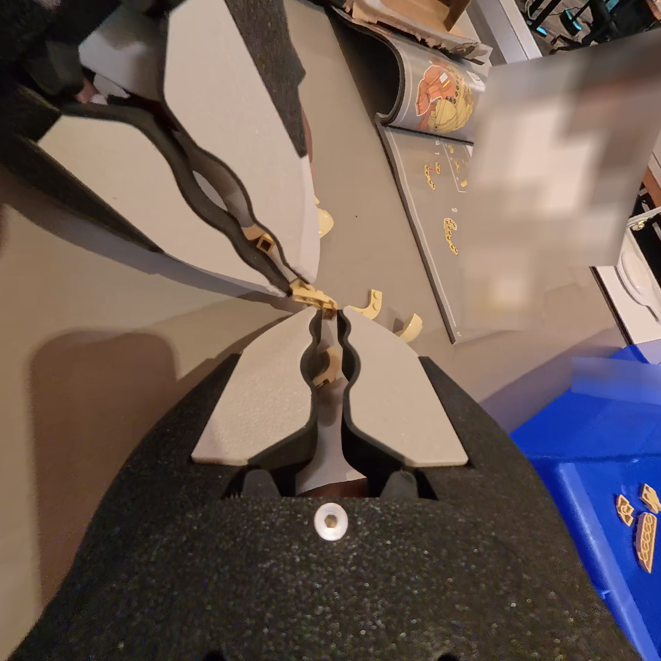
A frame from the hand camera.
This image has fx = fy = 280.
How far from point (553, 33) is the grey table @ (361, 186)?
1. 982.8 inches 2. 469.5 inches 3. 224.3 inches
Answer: 3.
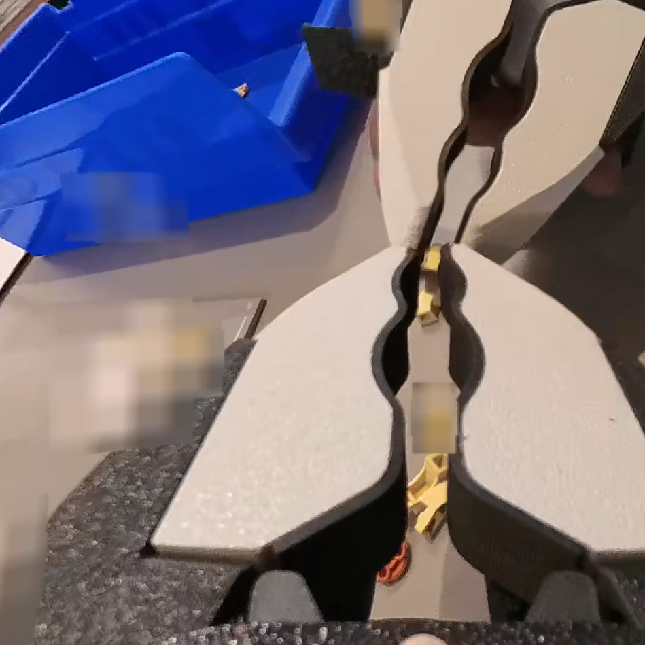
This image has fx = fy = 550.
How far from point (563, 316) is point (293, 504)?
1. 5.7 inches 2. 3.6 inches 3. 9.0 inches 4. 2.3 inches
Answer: 4.
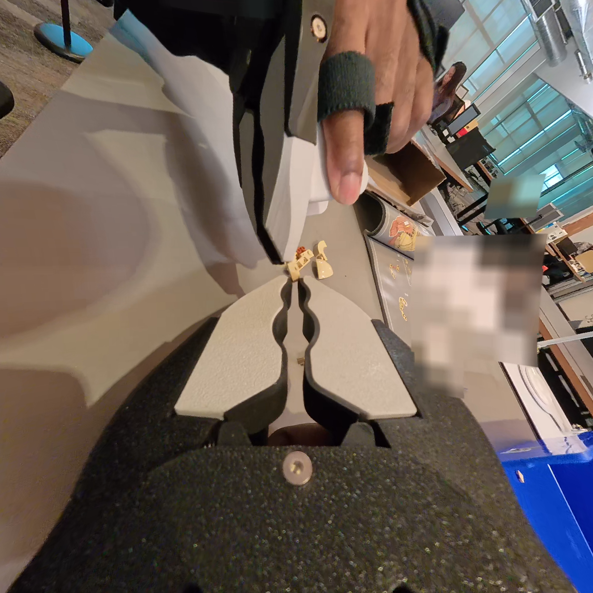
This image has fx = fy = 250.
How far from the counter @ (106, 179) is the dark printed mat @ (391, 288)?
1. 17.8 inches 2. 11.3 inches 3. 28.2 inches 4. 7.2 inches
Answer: 2.
